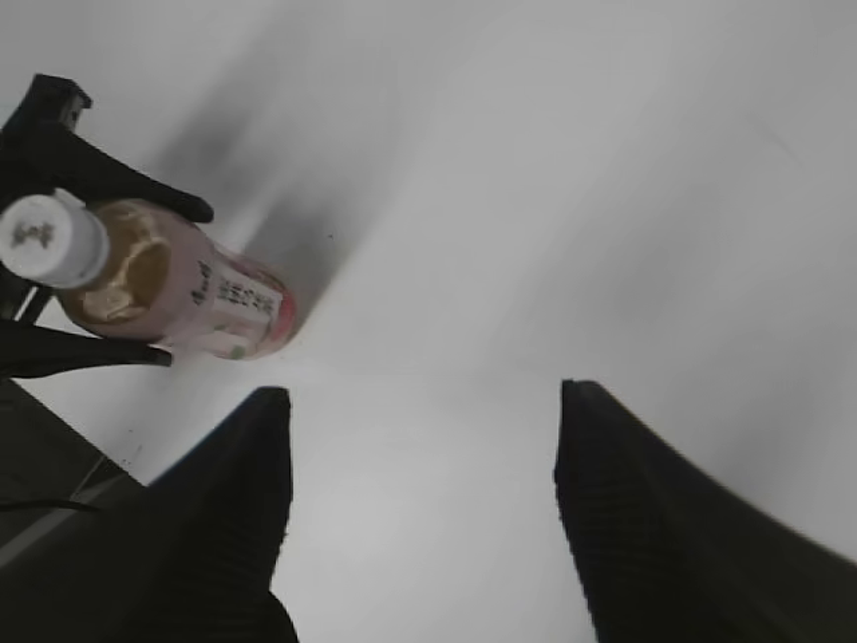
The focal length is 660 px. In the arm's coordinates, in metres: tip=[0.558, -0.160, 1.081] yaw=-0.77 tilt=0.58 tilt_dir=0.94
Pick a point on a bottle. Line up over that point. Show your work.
Bottle: pixel (189, 287)
Going straight down, the gripper lands at: (459, 405)
Offset right in the picture: about -0.112 m
Offset up in the picture: about 0.053 m
Picture right, in the arm's axes = (cos(yaw), sin(yaw)) = (cos(-0.77), sin(-0.77)) = (0.718, -0.696)
Picture up, in the arm's axes = (-sin(yaw), cos(yaw)) = (0.696, 0.718)
Move = offset right * picture right + offset up * picture up = -0.112 * (0.718, -0.696) + 0.053 * (0.696, 0.718) = (-0.044, 0.116) m
Target = tip + move = (0.558, -0.160) + (-0.044, 0.116) = (0.514, -0.044) m
Length of the move = sqrt((-0.044)^2 + 0.116^2) = 0.124 m
Lined up before moving (within 0.02 m)? 0.124 >= 0.02, so no
